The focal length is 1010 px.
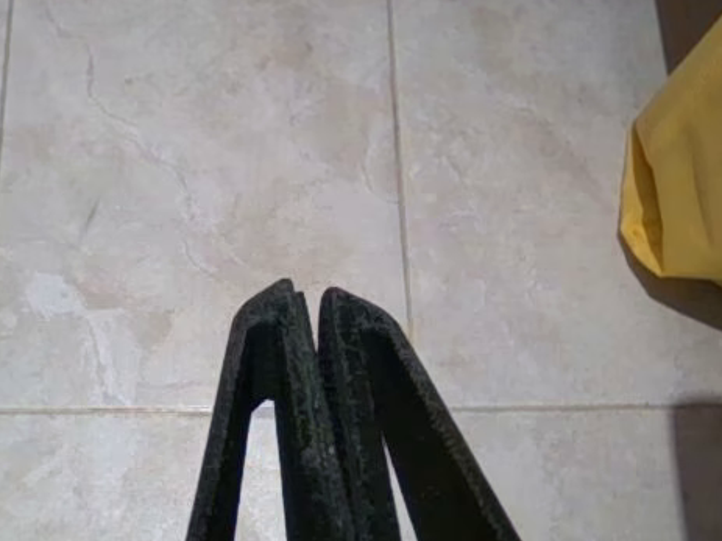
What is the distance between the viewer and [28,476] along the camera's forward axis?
25.62 inches

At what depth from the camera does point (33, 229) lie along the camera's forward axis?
28.29 inches

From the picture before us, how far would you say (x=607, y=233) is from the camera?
753 millimetres

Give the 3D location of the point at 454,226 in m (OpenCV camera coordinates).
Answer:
(0.064, -0.030, 0.744)

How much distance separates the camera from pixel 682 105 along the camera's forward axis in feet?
2.280

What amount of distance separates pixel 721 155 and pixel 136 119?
1.330 ft

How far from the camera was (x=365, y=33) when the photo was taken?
0.798 m

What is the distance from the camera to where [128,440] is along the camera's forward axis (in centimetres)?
66.7

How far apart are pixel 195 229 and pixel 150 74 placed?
13.4 centimetres

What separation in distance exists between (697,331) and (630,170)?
12.5 centimetres

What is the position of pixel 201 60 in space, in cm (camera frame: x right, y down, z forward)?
(-12.5, -16.1, 78.0)

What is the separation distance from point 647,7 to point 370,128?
240 millimetres

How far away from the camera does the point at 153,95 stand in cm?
76.5

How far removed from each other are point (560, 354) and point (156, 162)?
1.062 feet

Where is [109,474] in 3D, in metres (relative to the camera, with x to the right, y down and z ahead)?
(-0.171, 0.138, 0.657)

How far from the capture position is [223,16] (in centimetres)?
79.6

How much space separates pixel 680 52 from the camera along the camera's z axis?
80.7 cm

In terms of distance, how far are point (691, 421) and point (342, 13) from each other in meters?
0.399
